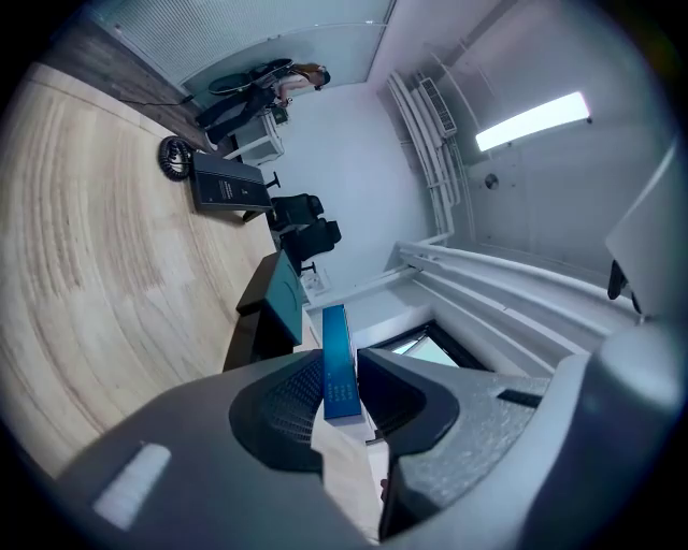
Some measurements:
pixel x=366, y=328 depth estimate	166.3 centimetres
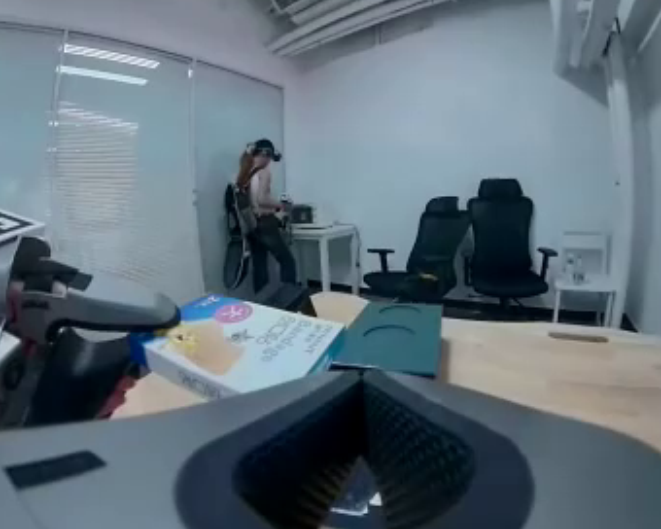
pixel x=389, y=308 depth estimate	54.4 centimetres
